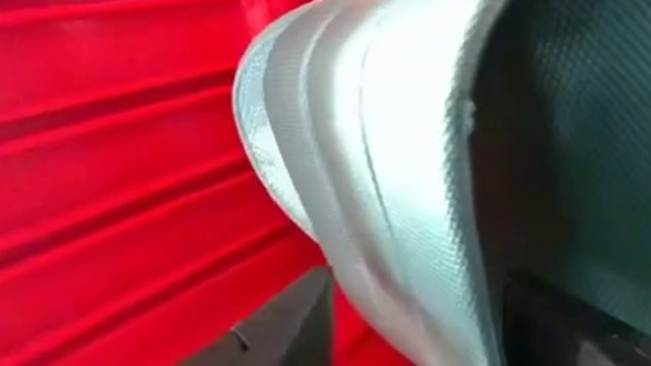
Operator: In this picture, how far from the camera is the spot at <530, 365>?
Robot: 8.4 cm
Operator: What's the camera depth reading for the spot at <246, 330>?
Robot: 7.4 cm
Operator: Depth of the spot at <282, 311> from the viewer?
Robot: 8.1 cm
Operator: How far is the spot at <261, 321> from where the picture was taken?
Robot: 7.8 cm
